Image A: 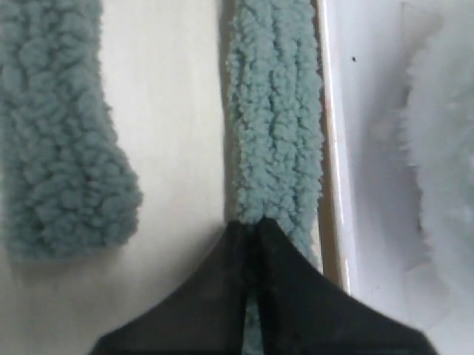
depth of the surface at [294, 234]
12.8 cm
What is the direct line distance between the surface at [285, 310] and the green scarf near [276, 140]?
7.0 cm
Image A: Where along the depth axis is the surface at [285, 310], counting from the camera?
6.5 cm
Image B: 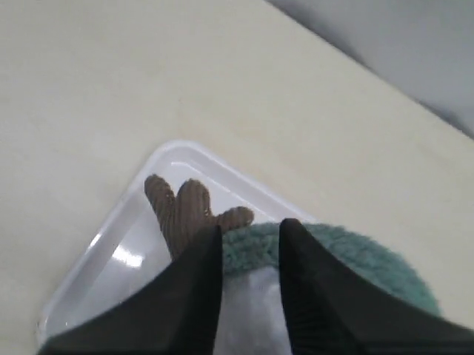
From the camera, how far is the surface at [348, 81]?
39.7 cm
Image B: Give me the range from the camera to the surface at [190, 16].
36.6 cm
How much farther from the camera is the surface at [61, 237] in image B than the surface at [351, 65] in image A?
14.2 cm
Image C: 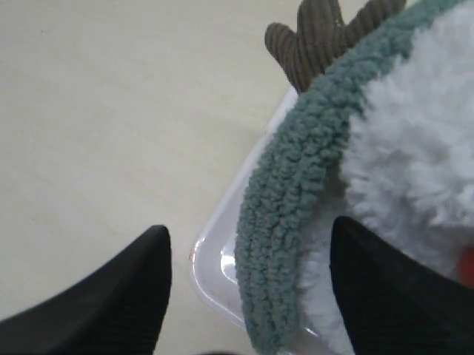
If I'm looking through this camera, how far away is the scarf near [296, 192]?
12.6 cm
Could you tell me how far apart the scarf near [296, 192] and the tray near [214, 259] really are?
13.9 cm
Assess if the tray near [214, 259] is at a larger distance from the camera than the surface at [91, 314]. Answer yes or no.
yes
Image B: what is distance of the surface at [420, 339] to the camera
5.2 cm
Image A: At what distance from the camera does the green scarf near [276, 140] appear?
12.6 cm
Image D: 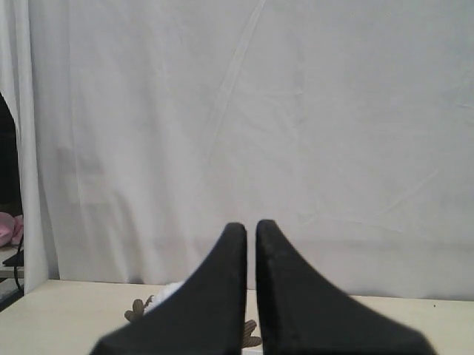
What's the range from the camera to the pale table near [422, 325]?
68.5 cm
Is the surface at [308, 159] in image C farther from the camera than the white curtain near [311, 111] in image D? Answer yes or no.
no
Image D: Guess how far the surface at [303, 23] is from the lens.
71.6 cm
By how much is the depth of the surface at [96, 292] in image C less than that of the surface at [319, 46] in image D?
64.1 cm
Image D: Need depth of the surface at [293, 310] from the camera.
6.5 cm
